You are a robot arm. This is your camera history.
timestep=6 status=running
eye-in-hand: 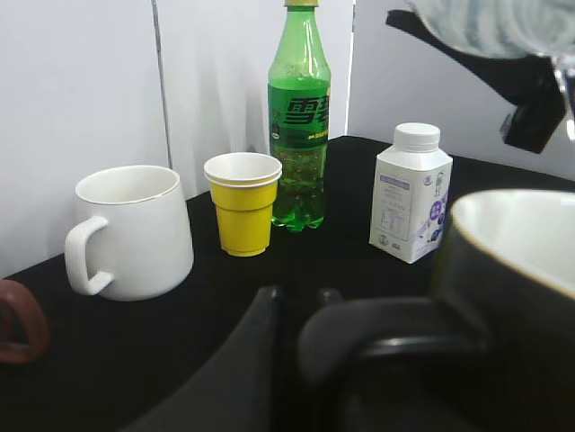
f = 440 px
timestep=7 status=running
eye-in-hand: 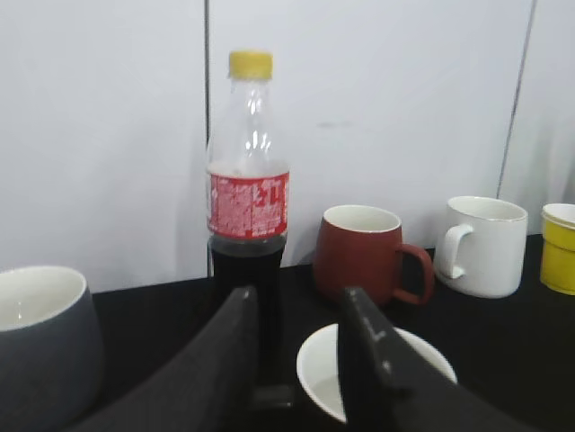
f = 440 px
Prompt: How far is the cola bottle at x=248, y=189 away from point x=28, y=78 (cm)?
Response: 22.6

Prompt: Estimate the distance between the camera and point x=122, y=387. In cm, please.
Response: 31.1

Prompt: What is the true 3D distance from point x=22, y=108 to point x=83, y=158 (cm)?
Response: 6.2

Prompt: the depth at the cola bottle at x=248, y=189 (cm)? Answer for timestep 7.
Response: 29.5

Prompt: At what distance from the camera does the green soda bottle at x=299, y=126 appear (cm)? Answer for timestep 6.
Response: 42.7

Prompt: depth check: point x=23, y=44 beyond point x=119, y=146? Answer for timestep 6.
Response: nope

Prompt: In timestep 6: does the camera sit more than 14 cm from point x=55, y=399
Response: yep

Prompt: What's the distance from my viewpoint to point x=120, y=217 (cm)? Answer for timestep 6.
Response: 33.0

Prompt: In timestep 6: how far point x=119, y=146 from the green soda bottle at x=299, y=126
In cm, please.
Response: 18.4

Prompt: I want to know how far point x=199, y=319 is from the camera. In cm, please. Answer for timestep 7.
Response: 39.4

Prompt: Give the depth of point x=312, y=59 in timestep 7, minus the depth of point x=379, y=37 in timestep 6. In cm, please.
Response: -31.5

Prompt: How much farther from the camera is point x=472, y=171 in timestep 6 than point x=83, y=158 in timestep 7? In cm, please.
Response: 25.9

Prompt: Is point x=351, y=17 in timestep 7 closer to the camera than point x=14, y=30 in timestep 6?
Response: nope

